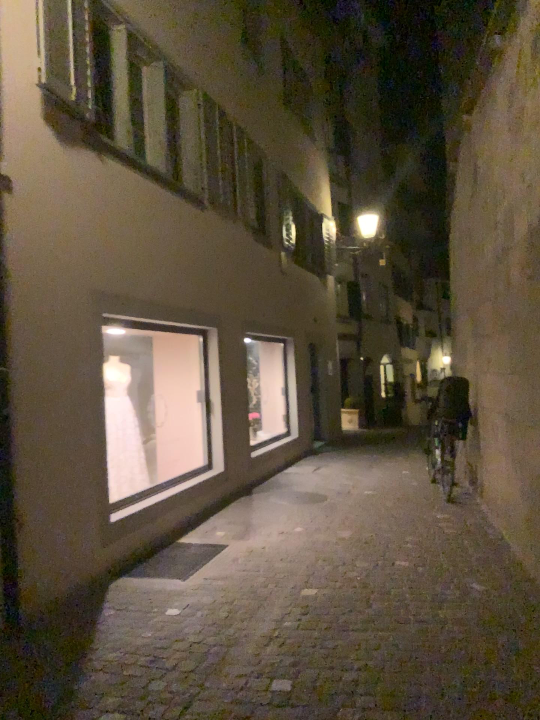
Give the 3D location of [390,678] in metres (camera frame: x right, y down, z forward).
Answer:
(0.58, 1.56, 2.88)

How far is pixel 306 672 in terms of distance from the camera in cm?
301

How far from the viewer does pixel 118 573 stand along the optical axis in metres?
4.62

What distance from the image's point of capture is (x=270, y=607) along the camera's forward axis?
12.6 feet

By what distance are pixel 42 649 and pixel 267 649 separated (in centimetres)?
127

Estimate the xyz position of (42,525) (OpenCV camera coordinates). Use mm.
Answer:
(-1528, 1172, 4070)

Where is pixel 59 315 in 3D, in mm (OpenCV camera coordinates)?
(-1529, -271, 4398)

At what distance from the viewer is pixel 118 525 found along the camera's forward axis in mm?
4949

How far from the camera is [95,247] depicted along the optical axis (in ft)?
15.8

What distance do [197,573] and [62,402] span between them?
1619 millimetres

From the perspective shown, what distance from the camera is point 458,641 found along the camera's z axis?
10.4ft

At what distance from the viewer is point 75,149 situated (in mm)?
4688

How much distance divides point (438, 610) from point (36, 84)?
430 centimetres

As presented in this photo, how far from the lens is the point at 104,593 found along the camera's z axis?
165 inches

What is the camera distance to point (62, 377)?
14.4 feet

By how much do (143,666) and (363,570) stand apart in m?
1.78
